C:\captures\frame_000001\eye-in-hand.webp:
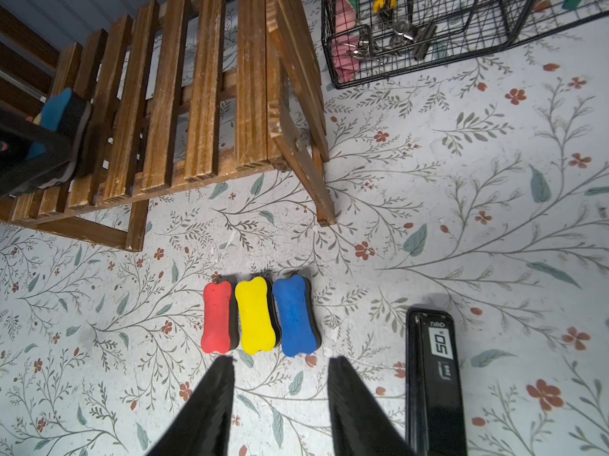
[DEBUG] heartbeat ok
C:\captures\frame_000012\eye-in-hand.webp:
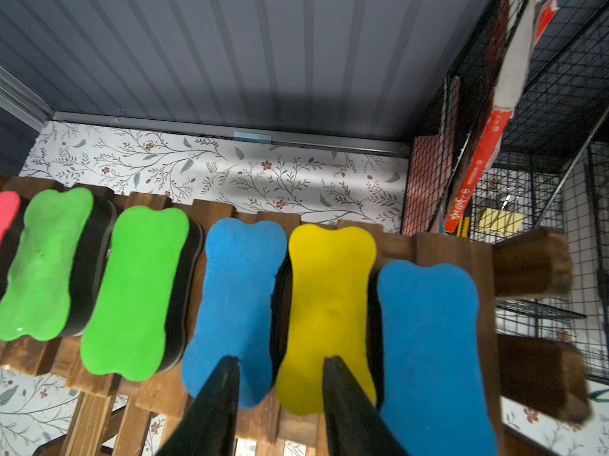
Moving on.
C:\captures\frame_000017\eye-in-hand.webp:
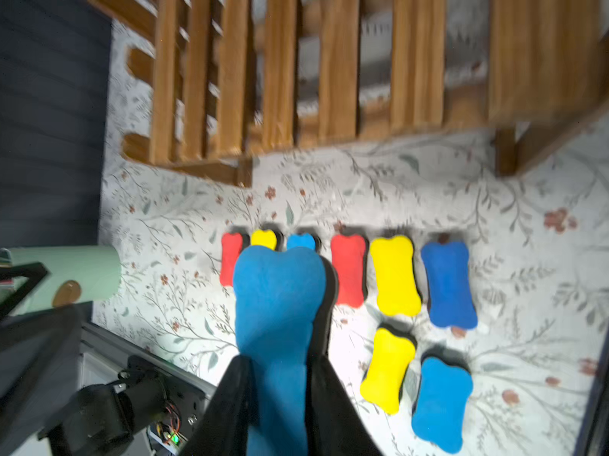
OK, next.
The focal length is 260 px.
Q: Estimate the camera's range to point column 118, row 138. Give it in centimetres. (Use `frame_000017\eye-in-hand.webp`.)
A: Estimated at 52.0cm.
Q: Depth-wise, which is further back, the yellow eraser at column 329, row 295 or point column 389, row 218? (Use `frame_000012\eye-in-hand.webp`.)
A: point column 389, row 218
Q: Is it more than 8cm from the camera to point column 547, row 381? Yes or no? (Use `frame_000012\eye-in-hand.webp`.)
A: yes
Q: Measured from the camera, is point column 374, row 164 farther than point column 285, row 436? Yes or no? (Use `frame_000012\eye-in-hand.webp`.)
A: yes
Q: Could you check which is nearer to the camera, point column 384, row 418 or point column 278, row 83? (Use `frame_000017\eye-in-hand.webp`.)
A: Point column 278, row 83 is in front.
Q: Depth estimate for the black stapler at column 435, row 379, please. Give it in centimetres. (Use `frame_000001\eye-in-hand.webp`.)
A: 19.6cm or so.
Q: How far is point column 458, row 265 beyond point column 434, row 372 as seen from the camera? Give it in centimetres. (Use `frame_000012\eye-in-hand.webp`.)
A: Around 3.2cm deeper.
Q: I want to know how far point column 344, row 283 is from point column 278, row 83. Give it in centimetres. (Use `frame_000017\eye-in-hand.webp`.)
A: About 19.1cm.
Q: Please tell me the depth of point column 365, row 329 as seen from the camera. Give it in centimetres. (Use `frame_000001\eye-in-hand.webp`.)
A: 25.8cm.
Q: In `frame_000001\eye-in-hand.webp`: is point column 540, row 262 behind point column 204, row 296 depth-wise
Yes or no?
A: no
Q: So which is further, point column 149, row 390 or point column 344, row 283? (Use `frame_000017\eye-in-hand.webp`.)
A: Point column 149, row 390 sits farther back.
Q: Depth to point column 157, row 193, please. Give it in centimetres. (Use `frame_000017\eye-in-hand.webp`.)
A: Somewhere near 45.7cm.
